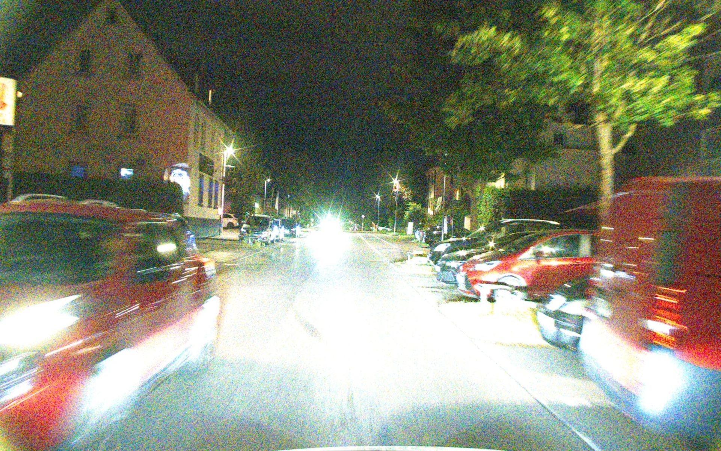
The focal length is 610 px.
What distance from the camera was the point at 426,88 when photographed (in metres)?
21.8

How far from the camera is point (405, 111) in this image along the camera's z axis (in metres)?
21.8

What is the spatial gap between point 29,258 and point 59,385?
8.29 ft

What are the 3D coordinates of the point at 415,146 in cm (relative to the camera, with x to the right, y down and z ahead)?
(170, -250, 2113)

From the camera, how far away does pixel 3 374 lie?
3176 mm

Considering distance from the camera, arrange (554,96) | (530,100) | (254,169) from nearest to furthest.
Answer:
(554,96), (530,100), (254,169)

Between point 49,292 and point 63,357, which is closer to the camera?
point 63,357

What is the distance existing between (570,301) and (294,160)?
55202mm

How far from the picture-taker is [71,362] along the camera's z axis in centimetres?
352

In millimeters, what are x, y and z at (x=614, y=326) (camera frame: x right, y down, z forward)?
(1897, 763, 4644)

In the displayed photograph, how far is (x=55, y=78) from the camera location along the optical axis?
107 feet

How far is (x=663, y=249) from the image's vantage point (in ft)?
13.1

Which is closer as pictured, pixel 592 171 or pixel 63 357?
pixel 63 357

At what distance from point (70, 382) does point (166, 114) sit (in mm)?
32094

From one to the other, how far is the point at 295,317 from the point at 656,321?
257 inches

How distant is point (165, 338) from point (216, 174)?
1459 inches

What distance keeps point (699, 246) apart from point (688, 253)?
0.28 ft

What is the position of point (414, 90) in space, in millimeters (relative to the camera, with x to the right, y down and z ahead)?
(1736, -4487, 21794)

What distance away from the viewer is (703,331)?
354 centimetres

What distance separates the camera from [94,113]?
109 feet

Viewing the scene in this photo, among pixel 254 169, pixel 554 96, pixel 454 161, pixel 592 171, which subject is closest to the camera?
pixel 554 96

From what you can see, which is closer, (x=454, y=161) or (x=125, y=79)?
(x=454, y=161)

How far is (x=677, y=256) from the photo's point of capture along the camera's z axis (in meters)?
3.61
